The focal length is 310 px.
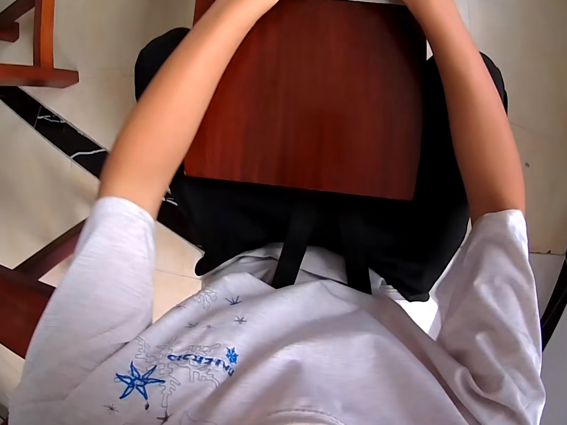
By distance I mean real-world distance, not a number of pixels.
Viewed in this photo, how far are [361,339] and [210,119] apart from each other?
29.4cm

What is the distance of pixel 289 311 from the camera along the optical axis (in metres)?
0.329

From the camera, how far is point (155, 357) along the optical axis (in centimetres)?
22.1

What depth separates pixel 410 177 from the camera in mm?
351

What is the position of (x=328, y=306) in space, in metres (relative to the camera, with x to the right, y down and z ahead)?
(0.055, 0.115, 0.366)

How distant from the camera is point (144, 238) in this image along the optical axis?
0.859 feet

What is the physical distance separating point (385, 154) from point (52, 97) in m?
1.074

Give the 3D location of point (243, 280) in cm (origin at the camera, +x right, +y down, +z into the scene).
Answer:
(-5.1, 8.9, 39.8)

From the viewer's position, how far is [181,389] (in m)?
0.200

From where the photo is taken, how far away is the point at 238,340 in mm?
263

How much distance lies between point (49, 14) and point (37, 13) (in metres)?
0.046

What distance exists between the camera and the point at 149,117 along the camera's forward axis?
263 millimetres

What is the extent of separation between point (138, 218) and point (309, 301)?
0.214 metres

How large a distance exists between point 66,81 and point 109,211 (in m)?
0.839

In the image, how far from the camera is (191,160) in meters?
0.369

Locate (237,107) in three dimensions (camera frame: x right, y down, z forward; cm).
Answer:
(-5.4, -12.4, 35.1)

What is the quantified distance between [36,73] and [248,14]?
801mm

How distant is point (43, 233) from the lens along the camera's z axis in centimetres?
96.9
